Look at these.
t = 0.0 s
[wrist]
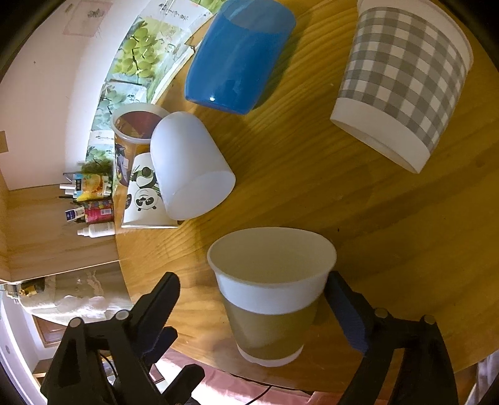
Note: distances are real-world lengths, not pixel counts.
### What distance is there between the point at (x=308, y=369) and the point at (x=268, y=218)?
15.3 centimeters.

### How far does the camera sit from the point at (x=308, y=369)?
14.0 centimeters.

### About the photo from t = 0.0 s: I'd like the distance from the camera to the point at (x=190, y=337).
26.8 centimeters.

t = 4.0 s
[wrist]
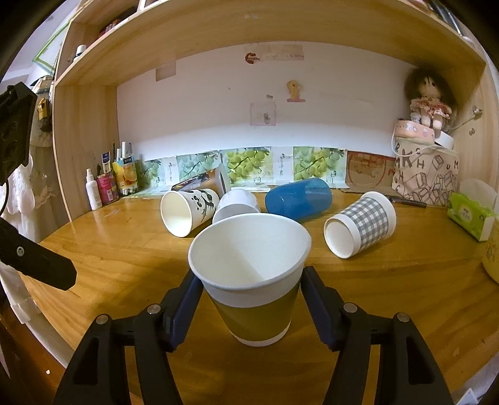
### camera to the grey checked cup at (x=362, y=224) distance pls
19.2 centimeters.

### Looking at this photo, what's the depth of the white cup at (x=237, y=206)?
24.7 centimeters.

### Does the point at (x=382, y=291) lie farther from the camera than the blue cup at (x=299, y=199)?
No.

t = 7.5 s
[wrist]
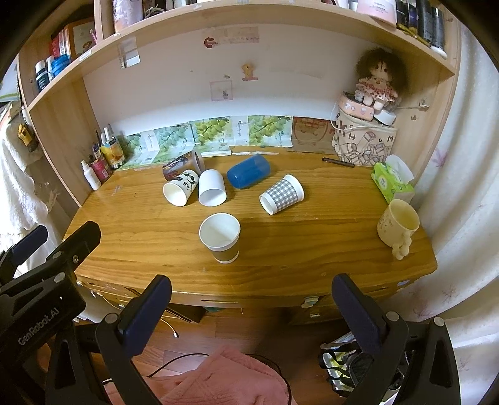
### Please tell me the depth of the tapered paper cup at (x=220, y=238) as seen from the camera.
32.4 centimeters.

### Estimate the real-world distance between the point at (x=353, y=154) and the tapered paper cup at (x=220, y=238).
50.8 centimeters.

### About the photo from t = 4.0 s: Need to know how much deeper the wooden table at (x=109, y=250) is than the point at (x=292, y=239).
14.1 centimeters.

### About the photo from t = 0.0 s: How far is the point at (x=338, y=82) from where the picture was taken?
10.1 centimeters.

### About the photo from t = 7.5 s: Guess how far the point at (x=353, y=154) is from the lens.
54.6 centimeters.

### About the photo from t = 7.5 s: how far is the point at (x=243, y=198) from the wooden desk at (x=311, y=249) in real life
21.2 centimeters.

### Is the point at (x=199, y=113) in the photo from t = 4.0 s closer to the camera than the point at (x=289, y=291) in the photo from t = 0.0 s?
No.

